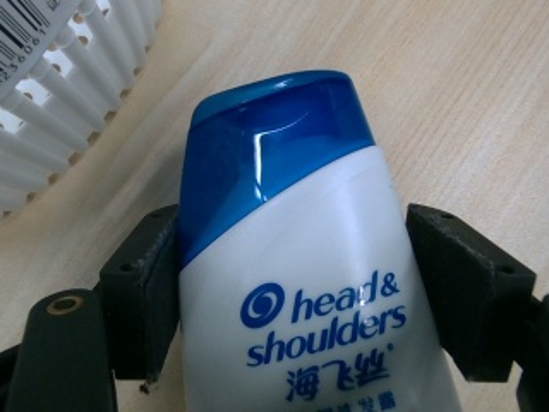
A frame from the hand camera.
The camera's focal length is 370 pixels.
the spot at pixel (x=285, y=280) vs the spot at pixel (x=170, y=31) closest	the spot at pixel (x=285, y=280)
the spot at pixel (x=136, y=42) z distance from camera	10 cm
depth of the spot at pixel (x=247, y=59)	12 cm
viewer distance to the spot at pixel (x=210, y=42)	12 cm
camera-to-spot at pixel (x=62, y=316) distance	6 cm
depth reading for the spot at pixel (x=129, y=330)	7 cm
line length the spot at pixel (x=129, y=330) to the spot at pixel (x=285, y=280)	3 cm
